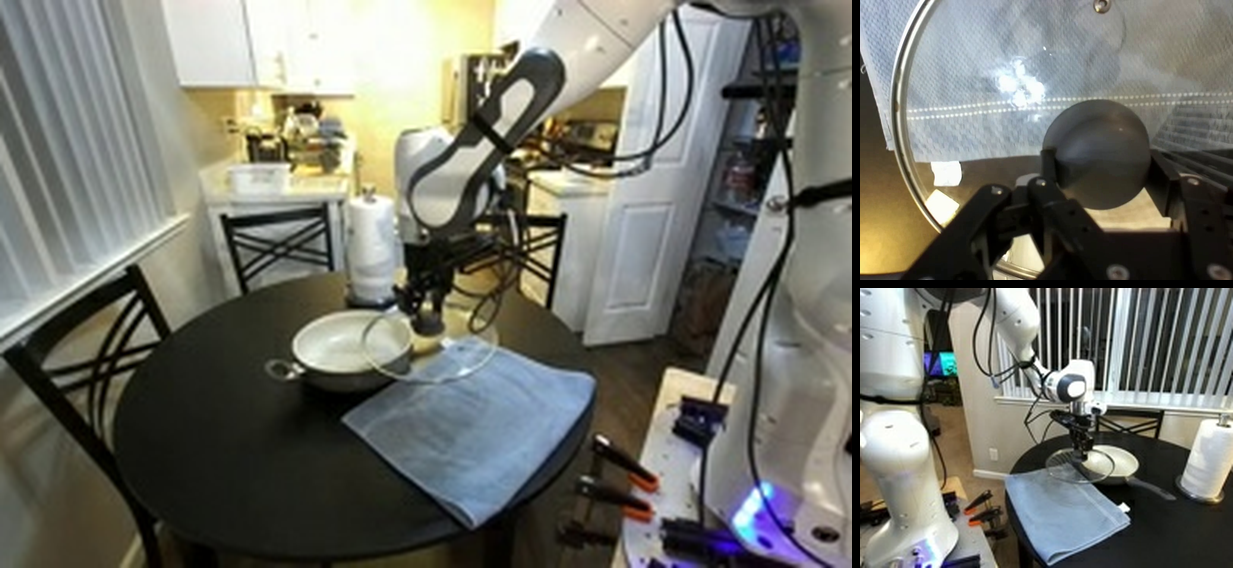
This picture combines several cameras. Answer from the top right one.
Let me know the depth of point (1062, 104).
Roughly 0.318 metres.
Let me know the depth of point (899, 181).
Roughly 0.368 metres.
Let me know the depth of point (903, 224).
Roughly 0.392 metres.
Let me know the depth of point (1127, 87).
Roughly 0.307 metres.
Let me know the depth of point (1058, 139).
Roughly 0.158 metres.
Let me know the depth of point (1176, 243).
Roughly 0.091 metres.
